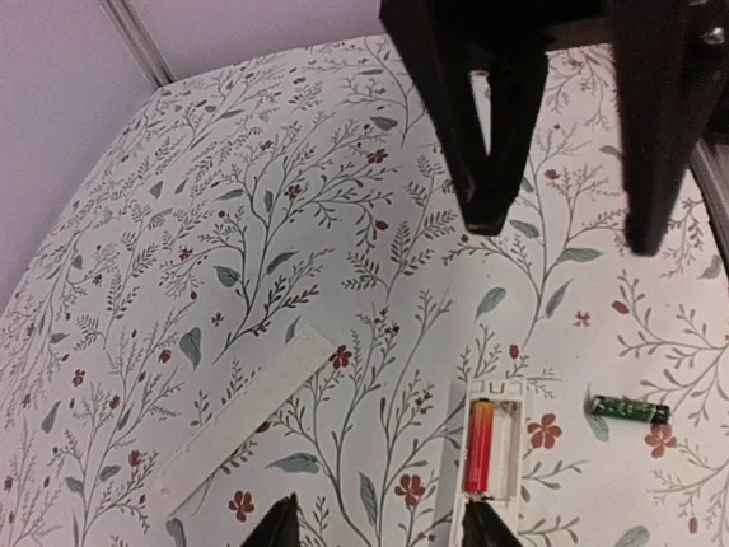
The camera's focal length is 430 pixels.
From the camera, how far is the detached white cover strip near x=285, y=374?
around 25.4 centimeters
How far forward of the tool tip is the red-orange battery, along the tool axis?
around 8.6 centimeters
For alignment with the red-orange battery, what lateral step should the arm take?
4.6 centimeters right
